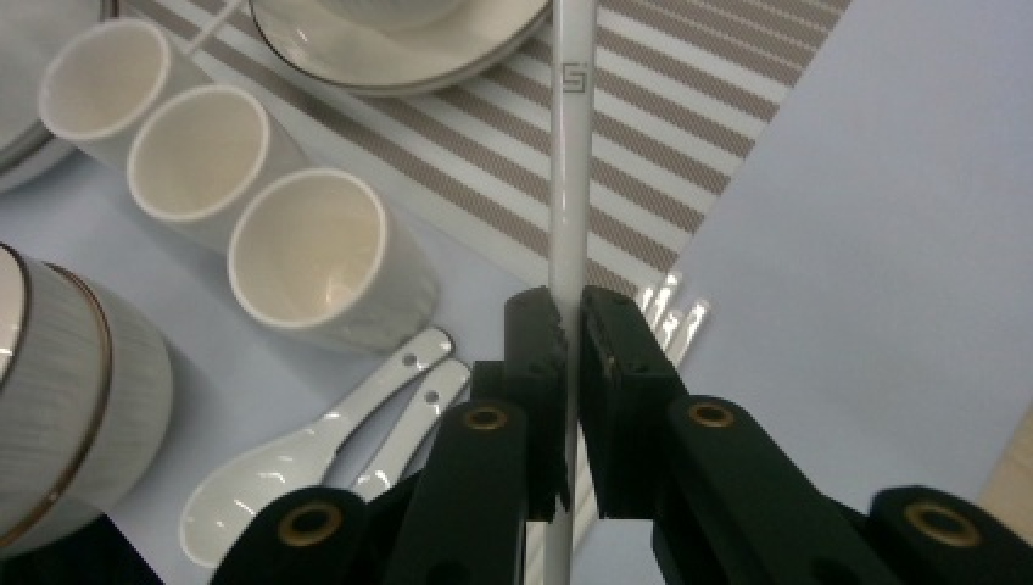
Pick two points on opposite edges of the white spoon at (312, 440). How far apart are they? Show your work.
True size ~ 13.6 cm
Edges: (180, 545), (446, 335)
Size in pixels = sqrt((446 - 180)**2 + (545 - 335)**2) = 339 px
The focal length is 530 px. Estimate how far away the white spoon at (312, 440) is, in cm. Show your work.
Depth = focal length * true size / size in pixels = 530 * 13.6 / 339 = 21.3 cm
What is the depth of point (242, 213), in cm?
20.6
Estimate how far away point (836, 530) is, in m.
0.05
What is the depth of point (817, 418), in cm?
21.1
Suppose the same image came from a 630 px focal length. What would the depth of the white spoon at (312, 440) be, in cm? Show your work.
Depth = focal length * true size / size in pixels = 630 * 13.6 / 339 = 25.3 cm
